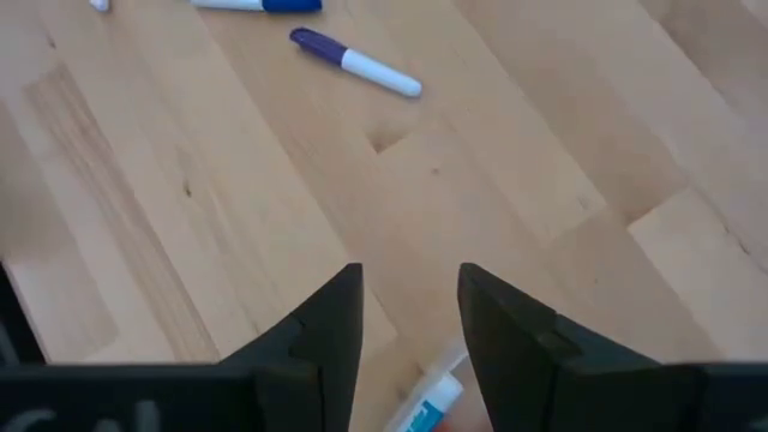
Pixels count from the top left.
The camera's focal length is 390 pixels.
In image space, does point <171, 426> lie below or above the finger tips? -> below
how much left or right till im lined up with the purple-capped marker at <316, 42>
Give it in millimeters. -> left by 52 millimetres
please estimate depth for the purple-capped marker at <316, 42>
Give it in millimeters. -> 238 millimetres
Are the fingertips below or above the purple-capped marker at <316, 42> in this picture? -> below
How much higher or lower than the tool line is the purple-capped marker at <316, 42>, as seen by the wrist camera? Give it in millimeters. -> up by 70 millimetres
